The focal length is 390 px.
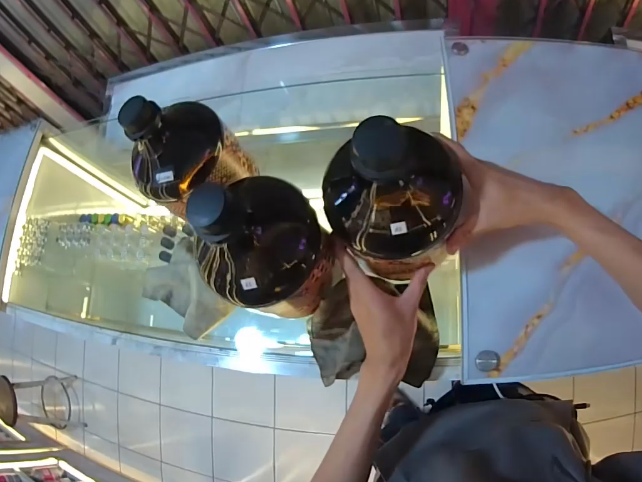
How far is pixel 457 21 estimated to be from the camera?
978 millimetres

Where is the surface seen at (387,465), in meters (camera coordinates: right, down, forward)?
(0.082, 0.312, 0.462)

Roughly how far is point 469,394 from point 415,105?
2.341ft

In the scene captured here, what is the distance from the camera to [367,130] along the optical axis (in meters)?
0.303

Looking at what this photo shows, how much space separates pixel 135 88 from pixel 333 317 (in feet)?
3.330

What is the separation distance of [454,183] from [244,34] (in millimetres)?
1151

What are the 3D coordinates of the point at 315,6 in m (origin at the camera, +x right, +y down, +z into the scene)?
(-0.035, -0.756, 1.089)

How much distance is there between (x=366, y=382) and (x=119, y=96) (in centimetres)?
116.8

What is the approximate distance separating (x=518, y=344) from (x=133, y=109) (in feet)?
1.765

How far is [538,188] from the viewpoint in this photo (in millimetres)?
352

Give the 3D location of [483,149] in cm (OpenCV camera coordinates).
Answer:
(22.6, -12.6, 49.4)

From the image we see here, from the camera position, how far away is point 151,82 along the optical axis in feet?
3.420

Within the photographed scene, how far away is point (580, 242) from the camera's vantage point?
33.4 centimetres

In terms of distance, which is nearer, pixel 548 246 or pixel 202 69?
pixel 548 246

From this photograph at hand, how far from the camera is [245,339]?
7.302ft

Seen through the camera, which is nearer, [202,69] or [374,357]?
[374,357]

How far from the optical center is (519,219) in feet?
1.204

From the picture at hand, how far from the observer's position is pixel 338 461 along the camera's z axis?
1.368 feet

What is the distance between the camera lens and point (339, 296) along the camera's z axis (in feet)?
1.630

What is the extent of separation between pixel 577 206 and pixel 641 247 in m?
0.086
